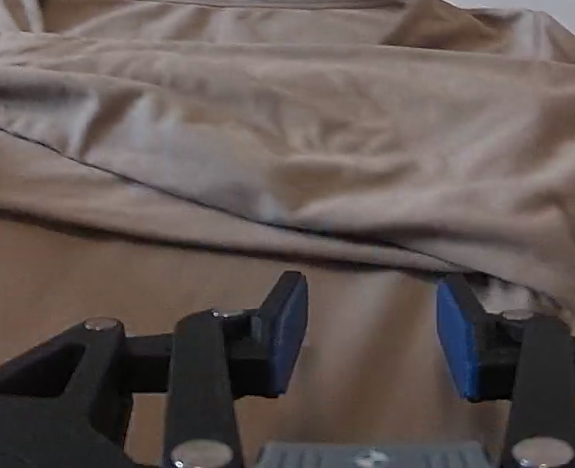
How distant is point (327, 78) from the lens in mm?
261

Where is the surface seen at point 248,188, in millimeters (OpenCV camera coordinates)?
(-15, -17, 226)

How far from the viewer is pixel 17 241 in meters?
0.232

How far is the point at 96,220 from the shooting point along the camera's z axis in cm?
22.7

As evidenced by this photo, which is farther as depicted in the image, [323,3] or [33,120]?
[323,3]

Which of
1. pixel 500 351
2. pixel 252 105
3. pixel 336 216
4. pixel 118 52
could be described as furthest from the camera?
pixel 118 52

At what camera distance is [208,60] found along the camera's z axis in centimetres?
27.7

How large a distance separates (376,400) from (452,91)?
13.8 cm

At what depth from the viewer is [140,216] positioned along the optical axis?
0.227m

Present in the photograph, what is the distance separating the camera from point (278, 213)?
0.217 m

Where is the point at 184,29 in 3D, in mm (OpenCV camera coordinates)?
(-62, -116, 317)

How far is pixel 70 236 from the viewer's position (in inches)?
9.10

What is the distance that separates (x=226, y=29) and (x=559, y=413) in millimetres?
292

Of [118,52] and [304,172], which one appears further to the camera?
[118,52]

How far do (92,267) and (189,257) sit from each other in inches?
1.59

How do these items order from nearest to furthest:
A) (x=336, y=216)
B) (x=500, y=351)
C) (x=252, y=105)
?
(x=500, y=351)
(x=336, y=216)
(x=252, y=105)

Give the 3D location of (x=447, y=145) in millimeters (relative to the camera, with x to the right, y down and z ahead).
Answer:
(63, -35, 222)

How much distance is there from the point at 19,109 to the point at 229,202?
0.136m

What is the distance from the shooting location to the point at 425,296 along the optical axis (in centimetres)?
19.9

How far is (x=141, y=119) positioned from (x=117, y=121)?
0.013 metres

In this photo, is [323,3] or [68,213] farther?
[323,3]

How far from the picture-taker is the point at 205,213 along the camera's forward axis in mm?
227

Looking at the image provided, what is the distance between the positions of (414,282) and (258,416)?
72mm
